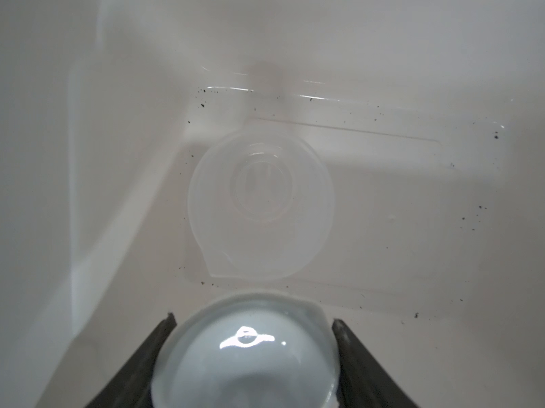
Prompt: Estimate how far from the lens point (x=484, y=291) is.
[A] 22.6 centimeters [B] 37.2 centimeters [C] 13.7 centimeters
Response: [A]

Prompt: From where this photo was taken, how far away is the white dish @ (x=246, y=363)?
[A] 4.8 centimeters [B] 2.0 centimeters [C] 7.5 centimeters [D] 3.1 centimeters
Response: [C]

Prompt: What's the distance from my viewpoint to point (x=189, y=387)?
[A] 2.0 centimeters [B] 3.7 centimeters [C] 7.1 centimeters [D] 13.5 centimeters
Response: [C]

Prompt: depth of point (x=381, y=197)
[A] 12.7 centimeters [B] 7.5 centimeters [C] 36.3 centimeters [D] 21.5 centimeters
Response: [D]

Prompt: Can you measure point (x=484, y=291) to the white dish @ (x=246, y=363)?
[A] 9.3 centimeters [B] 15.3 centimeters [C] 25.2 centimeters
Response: [C]

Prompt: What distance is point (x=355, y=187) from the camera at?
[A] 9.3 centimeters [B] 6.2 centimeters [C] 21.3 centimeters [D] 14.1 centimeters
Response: [C]

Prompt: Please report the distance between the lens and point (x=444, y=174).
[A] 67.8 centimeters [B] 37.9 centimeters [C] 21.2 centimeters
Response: [C]

